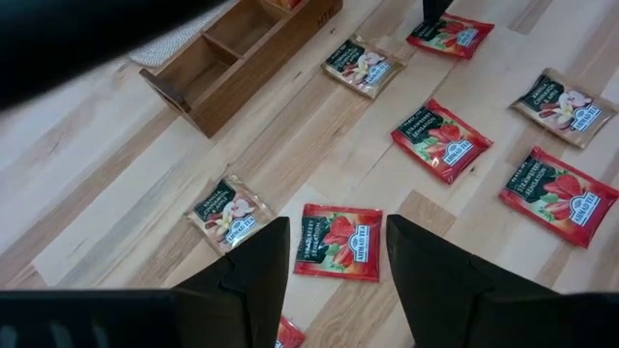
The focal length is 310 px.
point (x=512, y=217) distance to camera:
28 centimeters
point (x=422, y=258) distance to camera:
8 centimeters
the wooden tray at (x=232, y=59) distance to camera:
35 centimeters
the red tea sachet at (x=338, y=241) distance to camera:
29 centimeters
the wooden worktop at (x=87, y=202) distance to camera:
34 centimeters
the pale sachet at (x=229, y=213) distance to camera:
31 centimeters
